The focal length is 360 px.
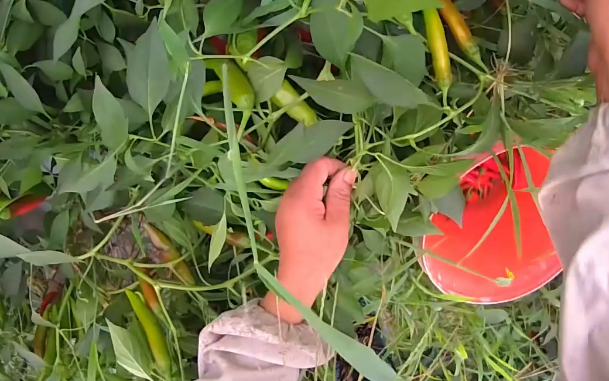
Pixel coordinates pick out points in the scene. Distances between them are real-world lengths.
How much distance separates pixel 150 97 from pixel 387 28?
228mm

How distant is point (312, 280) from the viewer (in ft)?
1.093

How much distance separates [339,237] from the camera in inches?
13.10

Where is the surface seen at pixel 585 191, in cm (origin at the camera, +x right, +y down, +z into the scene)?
(21.1, -0.1, 21.2)

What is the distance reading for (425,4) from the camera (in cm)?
29.4

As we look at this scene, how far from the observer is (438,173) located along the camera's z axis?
29.4 centimetres

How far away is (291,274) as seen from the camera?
34.3 centimetres

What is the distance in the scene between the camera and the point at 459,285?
0.570 m

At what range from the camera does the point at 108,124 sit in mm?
244

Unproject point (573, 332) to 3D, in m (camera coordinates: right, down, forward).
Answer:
(0.192, 0.102, 0.192)

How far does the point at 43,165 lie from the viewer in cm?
40.5

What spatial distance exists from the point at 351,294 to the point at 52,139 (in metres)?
0.399

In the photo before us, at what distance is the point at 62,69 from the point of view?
0.298 m

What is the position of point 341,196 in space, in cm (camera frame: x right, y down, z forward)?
(3.5, 0.6, 34.1)
